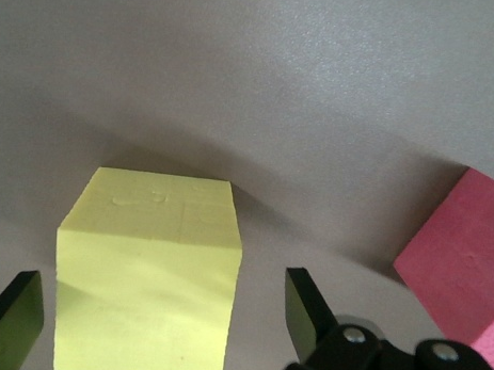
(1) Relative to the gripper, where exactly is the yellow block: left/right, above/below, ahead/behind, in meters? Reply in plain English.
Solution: The fingertips need to go 0.003 metres to the left, 0.024 metres up and 0.023 metres back.
